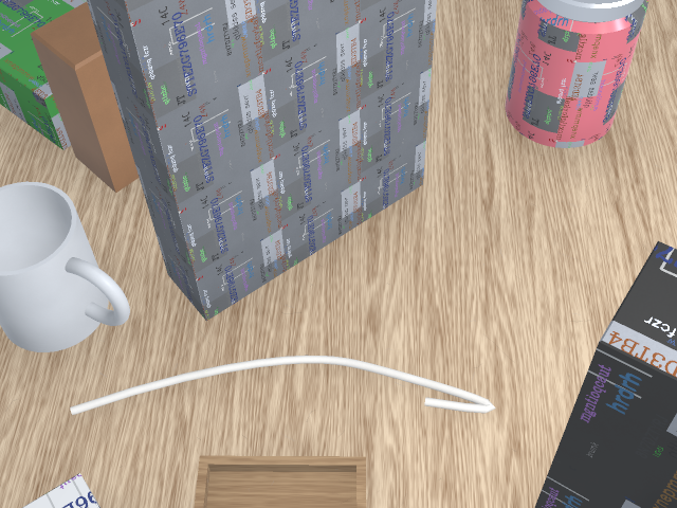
Of the spot at pixel [186, 88] and the mug at [47, 288], the more remote from the camera is the mug at [47, 288].
The mug at [47, 288] and the spot at pixel [186, 88] sit about 17 cm from each other.
The distance between the camera and the spot at pixel [661, 294] comes out to 36 cm.
The spot at pixel [258, 105] has a depth from the camera of 50 cm.
